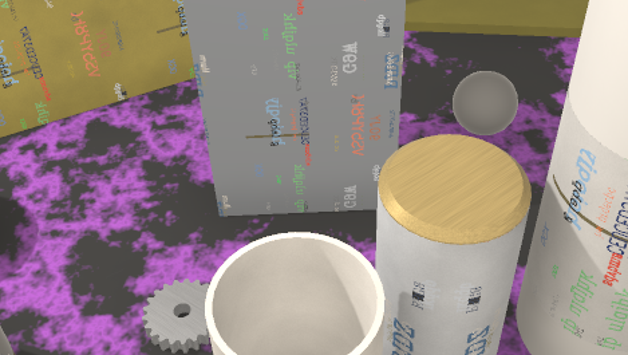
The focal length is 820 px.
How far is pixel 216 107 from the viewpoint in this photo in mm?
446

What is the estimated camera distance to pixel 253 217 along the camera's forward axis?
507 millimetres

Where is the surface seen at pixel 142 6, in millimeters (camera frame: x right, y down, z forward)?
(-116, -116, 550)

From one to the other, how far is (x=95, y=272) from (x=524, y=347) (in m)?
0.247

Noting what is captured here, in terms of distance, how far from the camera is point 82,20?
537mm

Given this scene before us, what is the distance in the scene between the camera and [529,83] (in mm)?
591

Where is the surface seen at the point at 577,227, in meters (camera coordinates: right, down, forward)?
(0.114, 0.021, 0.352)

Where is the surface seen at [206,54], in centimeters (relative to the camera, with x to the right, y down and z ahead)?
(-5.5, -6.4, 42.0)

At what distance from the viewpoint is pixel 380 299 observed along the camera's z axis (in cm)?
33.2

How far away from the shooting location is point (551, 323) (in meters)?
0.402

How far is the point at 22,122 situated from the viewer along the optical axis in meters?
0.567

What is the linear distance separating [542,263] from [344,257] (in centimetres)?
10.2

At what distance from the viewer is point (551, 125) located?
21.98 inches

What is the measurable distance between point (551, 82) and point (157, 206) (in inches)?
11.57

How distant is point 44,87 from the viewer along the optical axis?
1.828 ft
